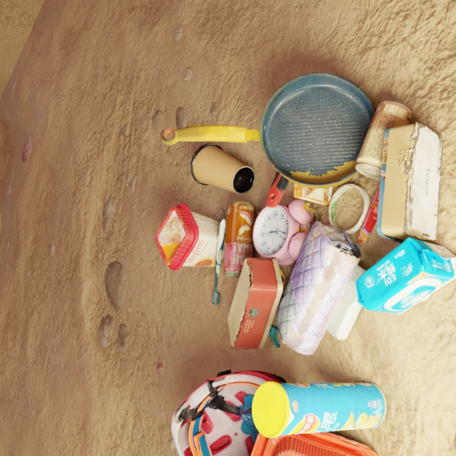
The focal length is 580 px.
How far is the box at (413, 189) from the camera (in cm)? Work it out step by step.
Endpoints: (413, 123), (405, 239)
True size ≈ 17.1 cm
Size in pixels = √((413 − 405)² + (239 − 123)²) = 116 px
Distance = focal length × true size / size in pixels = 580 × 17.1 / 116 = 85.5 cm
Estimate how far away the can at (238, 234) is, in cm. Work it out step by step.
Endpoints: (242, 201), (236, 277)
True size ≈ 15.2 cm
Size in pixels = √((242 − 236)² + (277 − 201)²) = 76 px
Distance = focal length × true size / size in pixels = 580 × 15.2 / 76 = 116.0 cm
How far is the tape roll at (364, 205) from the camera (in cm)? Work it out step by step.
Endpoints: (358, 185), (337, 228)
True size ≈ 8.2 cm
Size in pixels = √((358 − 337)² + (228 − 185)²) = 48 px
Distance = focal length × true size / size in pixels = 580 × 8.2 / 48 = 99.1 cm
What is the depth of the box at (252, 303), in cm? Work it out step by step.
Endpoints: (268, 259), (241, 349)
True size ≈ 16.9 cm
Size in pixels = √((268 − 241)² + (349 − 259)²) = 94 px
Distance = focal length × true size / size in pixels = 580 × 16.9 / 94 = 104.3 cm
